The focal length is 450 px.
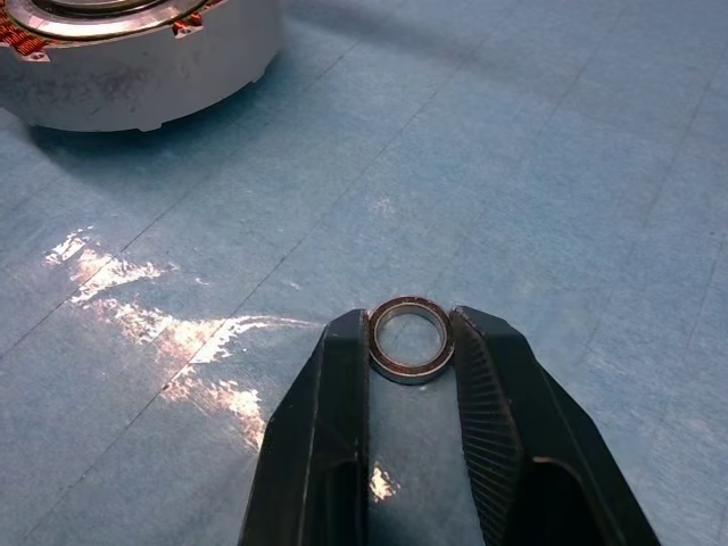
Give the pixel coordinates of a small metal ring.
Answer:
(411, 338)

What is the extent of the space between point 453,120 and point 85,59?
0.104 m

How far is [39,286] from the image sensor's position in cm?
11.3

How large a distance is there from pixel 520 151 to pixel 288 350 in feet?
0.303

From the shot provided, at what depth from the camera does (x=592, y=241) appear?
12.0 cm

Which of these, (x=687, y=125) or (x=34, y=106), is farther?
(x=687, y=125)

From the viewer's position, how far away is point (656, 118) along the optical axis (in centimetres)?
14.7

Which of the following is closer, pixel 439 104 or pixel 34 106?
pixel 34 106

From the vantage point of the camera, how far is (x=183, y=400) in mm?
97

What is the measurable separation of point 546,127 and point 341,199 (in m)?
0.072

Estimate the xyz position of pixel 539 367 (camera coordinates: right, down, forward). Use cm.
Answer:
(2.9, 1.5, 7.3)

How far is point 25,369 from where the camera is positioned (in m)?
0.101

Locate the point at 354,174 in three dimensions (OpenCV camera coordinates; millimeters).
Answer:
(-1, -29, 132)

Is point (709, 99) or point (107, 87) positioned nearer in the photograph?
point (107, 87)

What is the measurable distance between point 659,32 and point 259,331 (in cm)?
19.0

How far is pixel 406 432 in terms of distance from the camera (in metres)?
0.093

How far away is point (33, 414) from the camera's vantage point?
96mm

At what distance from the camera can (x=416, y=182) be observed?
0.429 ft
